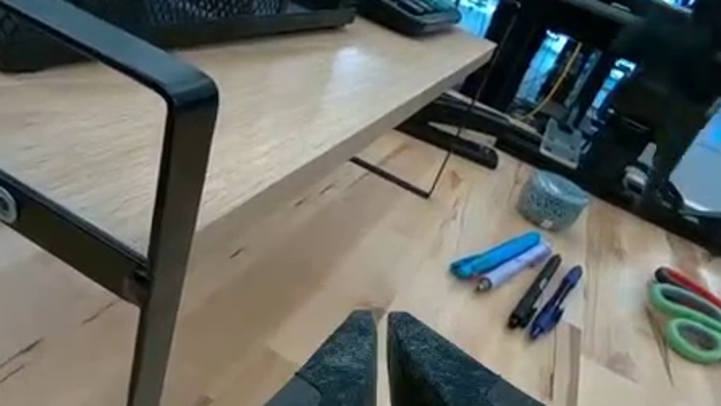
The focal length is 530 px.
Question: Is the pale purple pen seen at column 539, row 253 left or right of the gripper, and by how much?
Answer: right 0.164 meters

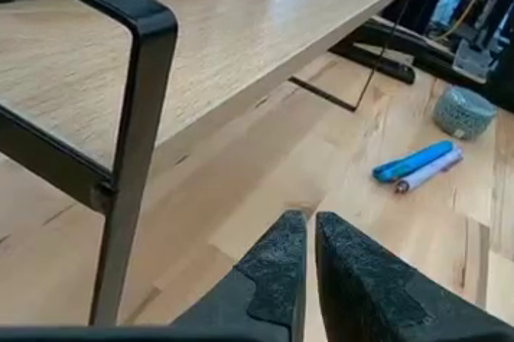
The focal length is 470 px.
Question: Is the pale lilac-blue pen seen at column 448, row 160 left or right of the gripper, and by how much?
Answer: right 0.159 meters

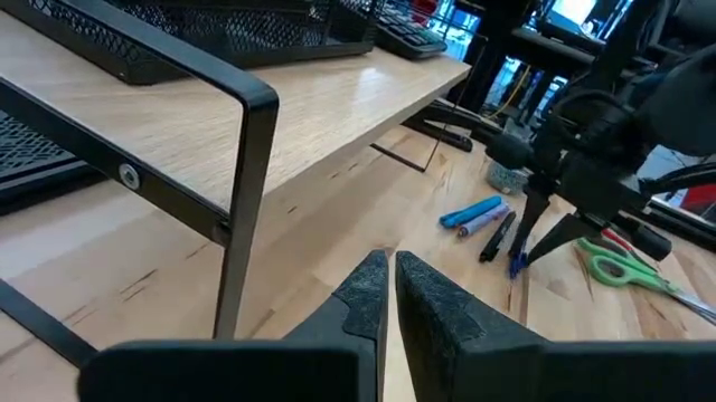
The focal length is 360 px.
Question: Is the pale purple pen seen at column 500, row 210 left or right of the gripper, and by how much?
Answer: right 0.164 meters

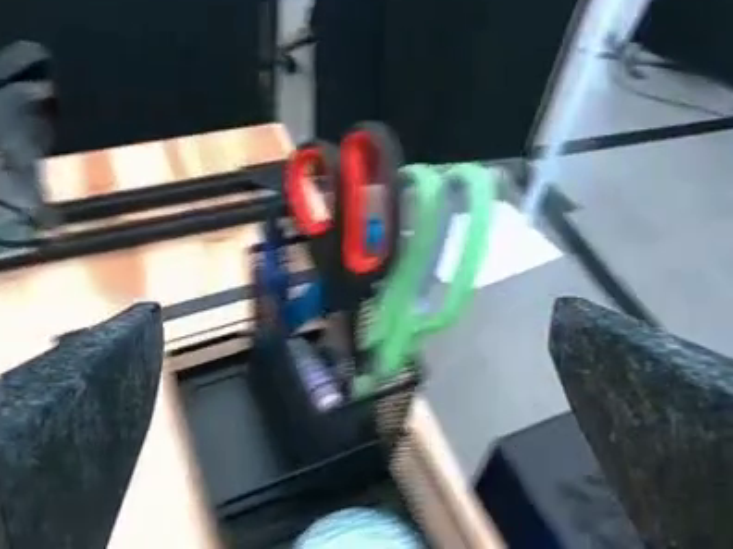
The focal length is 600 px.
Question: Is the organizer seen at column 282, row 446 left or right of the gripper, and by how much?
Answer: left 0.025 meters

